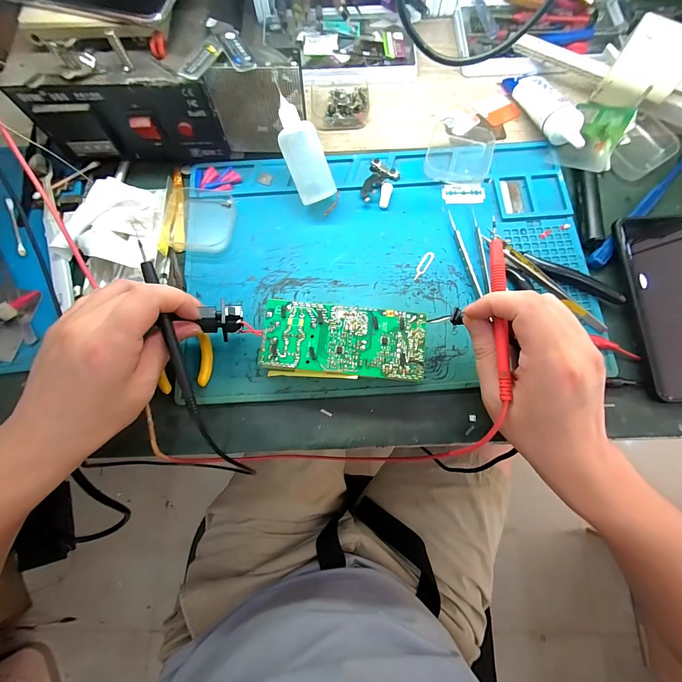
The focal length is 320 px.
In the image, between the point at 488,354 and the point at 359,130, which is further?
the point at 359,130

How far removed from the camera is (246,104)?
29.3 cm

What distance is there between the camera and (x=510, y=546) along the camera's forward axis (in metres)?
0.94

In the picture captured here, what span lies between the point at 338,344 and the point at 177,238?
19.6 centimetres

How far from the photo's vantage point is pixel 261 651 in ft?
0.95

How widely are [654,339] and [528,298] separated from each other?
0.17m

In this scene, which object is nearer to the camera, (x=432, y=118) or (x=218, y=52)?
(x=218, y=52)

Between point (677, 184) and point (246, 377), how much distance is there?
462 millimetres

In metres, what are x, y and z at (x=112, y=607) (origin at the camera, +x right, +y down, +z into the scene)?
(-0.630, 0.735, 0.893)

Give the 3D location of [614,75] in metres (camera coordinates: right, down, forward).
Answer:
(0.271, -0.264, 0.321)

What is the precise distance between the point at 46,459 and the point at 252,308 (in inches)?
6.85

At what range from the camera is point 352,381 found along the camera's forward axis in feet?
0.91

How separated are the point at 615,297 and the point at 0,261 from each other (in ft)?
1.86

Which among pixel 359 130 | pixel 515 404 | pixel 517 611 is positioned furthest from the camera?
pixel 517 611

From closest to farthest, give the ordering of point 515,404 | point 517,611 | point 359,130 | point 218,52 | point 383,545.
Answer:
point 515,404, point 218,52, point 359,130, point 383,545, point 517,611

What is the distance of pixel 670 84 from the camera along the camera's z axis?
30.7 cm

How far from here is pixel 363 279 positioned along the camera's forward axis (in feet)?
1.00

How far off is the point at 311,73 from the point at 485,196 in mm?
237

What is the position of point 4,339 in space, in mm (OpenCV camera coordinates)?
(-306, -1, 295)

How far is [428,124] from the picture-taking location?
357mm

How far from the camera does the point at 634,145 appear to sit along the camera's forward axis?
1.104ft

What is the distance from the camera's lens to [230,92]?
0.924 ft

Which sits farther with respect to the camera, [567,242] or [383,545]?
[383,545]
